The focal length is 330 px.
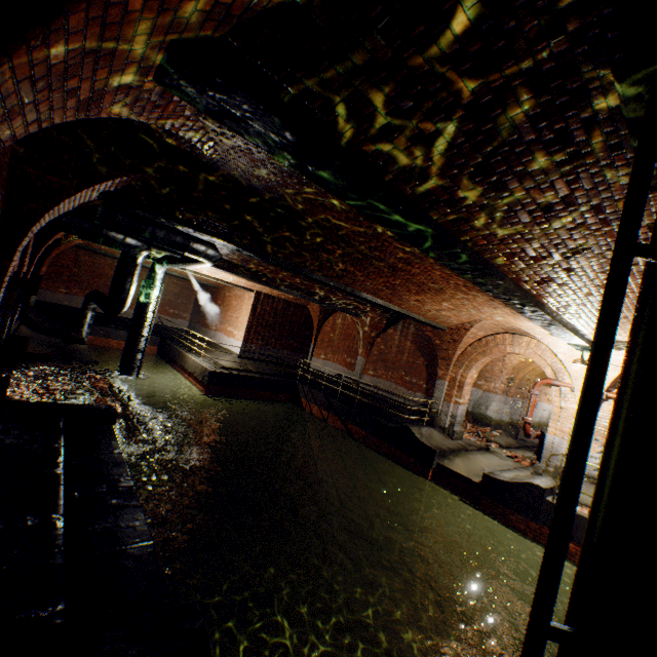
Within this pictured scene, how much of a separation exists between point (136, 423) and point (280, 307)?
1082 centimetres

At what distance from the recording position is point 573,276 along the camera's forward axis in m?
4.97

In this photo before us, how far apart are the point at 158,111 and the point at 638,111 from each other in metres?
3.67

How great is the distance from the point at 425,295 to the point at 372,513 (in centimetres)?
906

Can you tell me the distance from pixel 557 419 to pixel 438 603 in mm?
7059

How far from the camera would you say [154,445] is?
1689 cm

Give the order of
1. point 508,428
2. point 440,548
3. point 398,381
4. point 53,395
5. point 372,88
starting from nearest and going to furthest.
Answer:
point 372,88
point 53,395
point 440,548
point 398,381
point 508,428

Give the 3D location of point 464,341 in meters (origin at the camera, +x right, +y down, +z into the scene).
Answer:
(5.55, 0.52, 13.41)

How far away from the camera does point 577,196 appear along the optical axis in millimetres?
3182

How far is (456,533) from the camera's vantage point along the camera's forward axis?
35.2 ft

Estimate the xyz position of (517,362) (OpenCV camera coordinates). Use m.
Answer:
(9.82, 1.78, 17.03)

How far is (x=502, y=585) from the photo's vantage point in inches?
368

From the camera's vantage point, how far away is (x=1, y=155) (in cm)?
412

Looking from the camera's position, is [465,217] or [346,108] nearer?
[346,108]

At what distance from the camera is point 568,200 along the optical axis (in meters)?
3.26

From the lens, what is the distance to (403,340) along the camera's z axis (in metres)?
16.4

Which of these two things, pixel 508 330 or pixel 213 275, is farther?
pixel 213 275

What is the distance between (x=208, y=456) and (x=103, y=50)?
1668cm

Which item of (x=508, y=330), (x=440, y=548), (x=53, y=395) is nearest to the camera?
(x=53, y=395)

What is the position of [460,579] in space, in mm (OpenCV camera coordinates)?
(4163, 7921, 10367)

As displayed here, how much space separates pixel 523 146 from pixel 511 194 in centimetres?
67

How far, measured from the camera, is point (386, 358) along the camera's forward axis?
55.8 feet
